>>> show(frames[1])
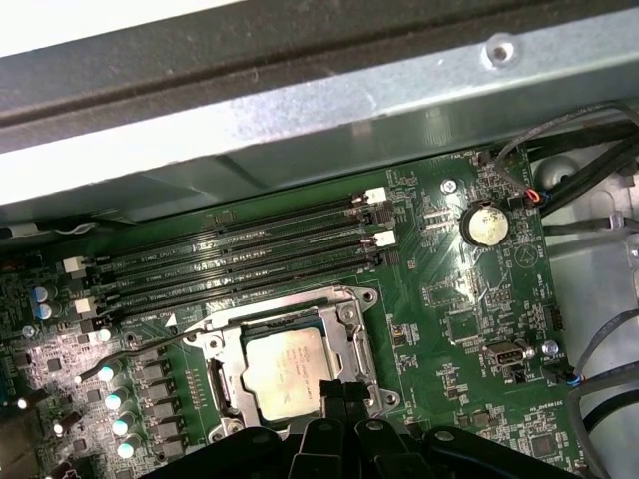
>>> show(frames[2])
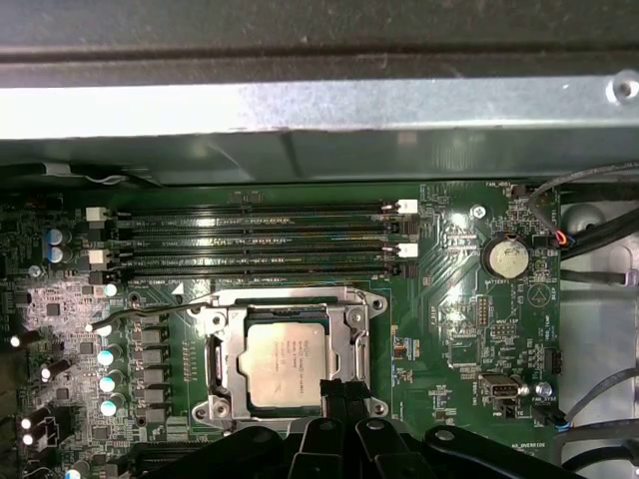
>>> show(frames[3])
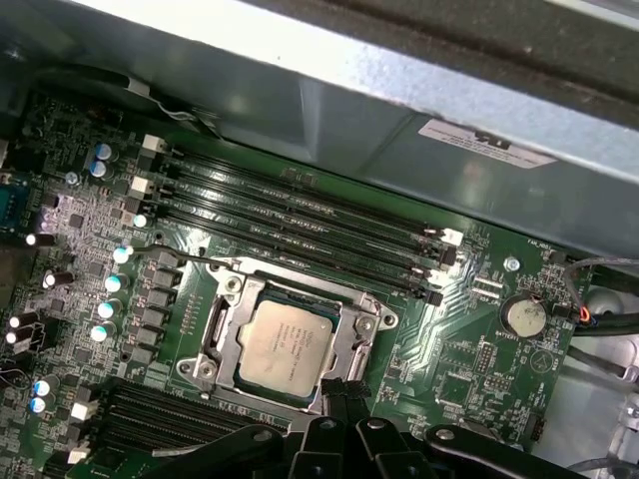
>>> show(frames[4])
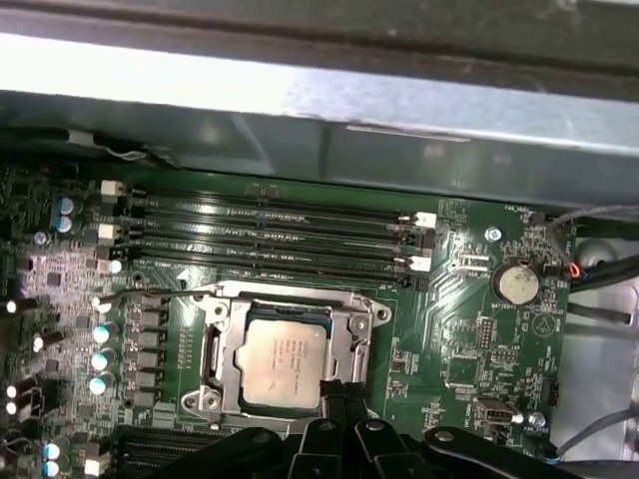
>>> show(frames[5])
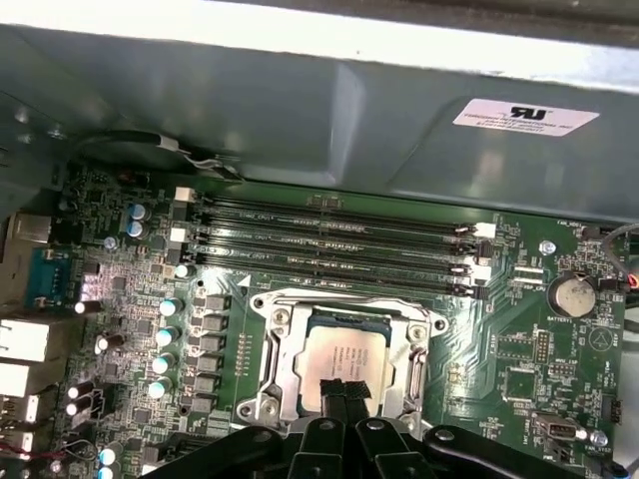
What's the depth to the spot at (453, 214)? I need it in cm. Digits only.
20.5

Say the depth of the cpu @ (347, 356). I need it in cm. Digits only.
19.6

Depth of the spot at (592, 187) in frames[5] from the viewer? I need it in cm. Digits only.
15.1

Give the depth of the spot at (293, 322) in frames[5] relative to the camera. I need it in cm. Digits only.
19.8

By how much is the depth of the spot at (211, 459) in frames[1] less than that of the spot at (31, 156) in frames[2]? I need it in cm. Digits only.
4.8

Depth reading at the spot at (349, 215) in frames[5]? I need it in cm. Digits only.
20.6

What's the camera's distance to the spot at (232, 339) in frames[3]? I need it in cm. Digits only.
19.7

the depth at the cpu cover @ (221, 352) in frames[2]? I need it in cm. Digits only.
19.8

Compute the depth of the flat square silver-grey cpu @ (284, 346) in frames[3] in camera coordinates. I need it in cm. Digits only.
19.7

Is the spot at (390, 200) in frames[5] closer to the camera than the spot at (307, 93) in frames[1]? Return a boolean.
False

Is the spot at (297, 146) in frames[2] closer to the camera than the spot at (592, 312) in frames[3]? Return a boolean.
True

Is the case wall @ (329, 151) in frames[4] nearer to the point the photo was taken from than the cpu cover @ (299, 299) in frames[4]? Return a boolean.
True

